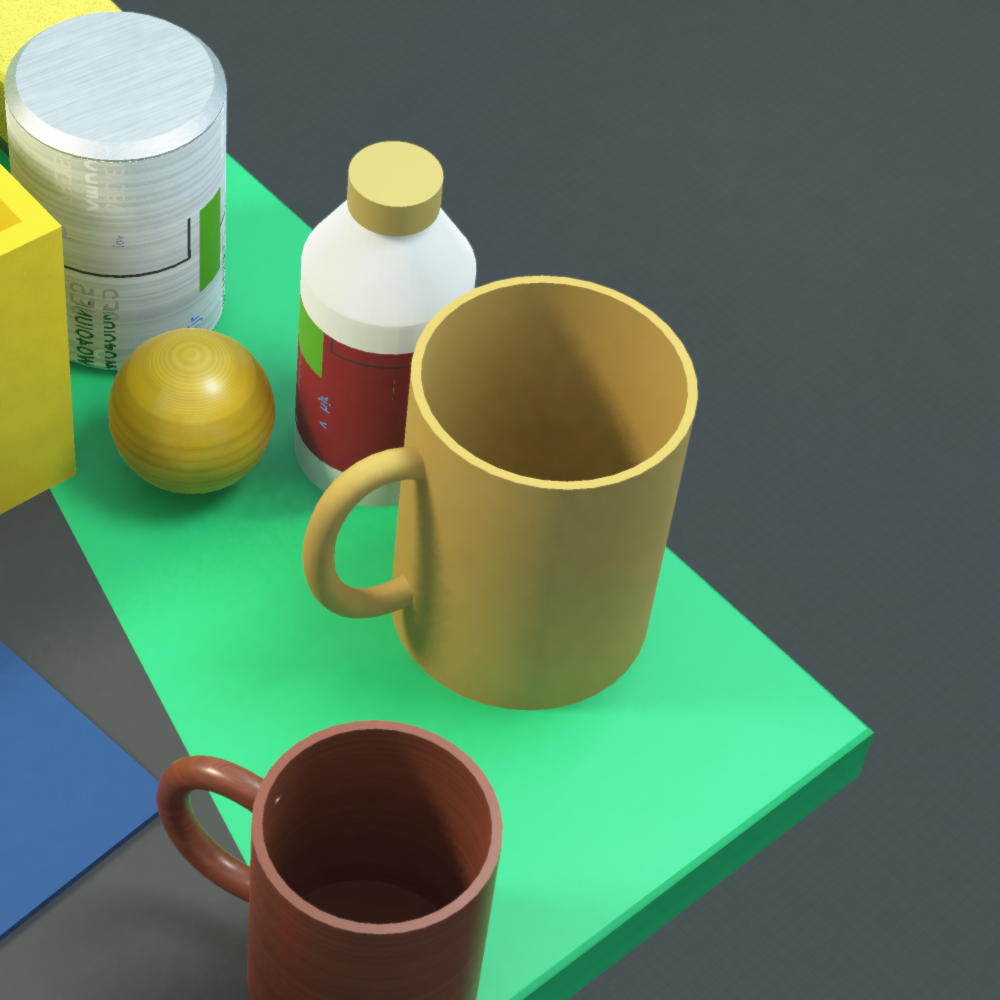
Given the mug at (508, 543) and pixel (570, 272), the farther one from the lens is pixel (570, 272).
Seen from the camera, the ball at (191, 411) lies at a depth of eighty-five centimetres.
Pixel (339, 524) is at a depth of seventy-nine centimetres.
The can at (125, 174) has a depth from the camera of eighty-five centimetres.
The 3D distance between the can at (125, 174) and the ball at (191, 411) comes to eight centimetres.
